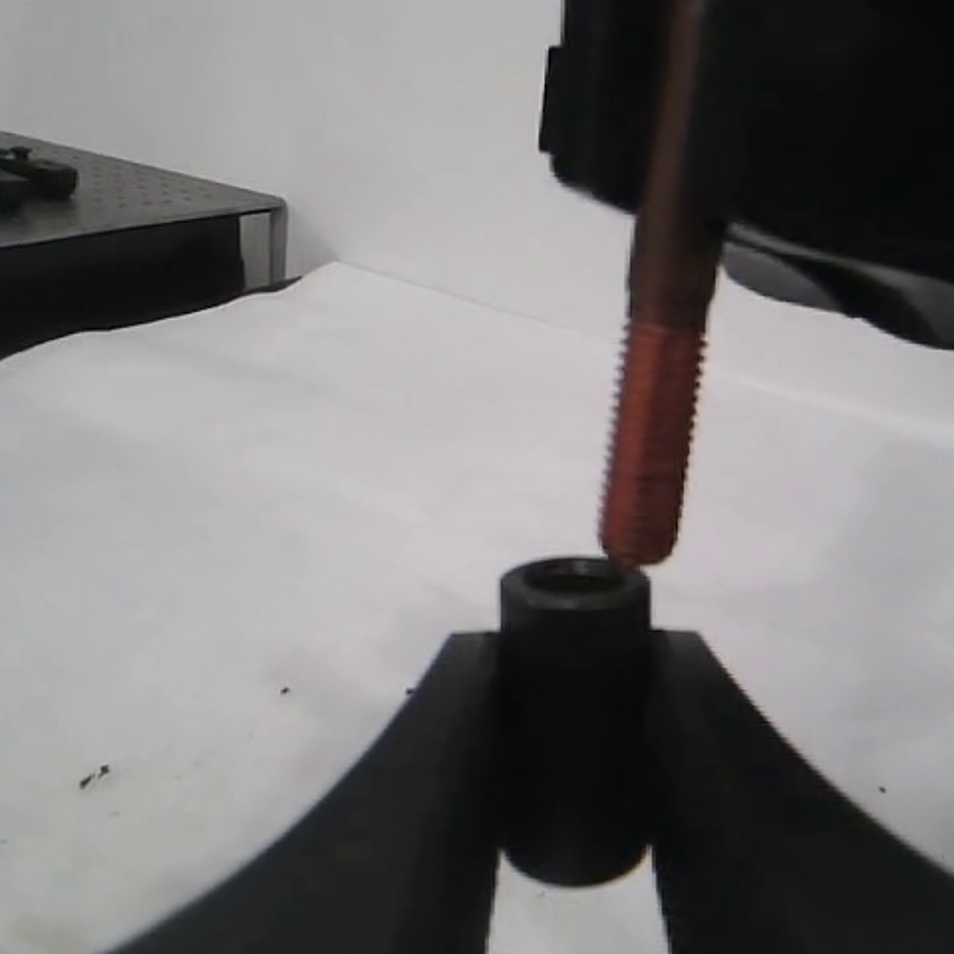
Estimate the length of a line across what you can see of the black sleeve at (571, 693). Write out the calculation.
Actual size ≈ 3.6 cm
Opposite edges: (566, 887), (576, 557)
Apparent size = √((576 − 566)² + (887 − 557)²) = 330 px
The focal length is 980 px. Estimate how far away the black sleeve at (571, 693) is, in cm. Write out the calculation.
Depth = focal length × actual size / apparent size = 980 × 3.6 / 330 = 10.7 cm
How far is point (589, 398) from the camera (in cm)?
68.3
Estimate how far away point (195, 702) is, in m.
0.34
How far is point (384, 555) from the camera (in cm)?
45.0
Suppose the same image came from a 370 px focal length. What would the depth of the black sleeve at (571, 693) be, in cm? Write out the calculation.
Depth = focal length × actual size / apparent size = 370 × 3.6 / 330 = 4.0 cm
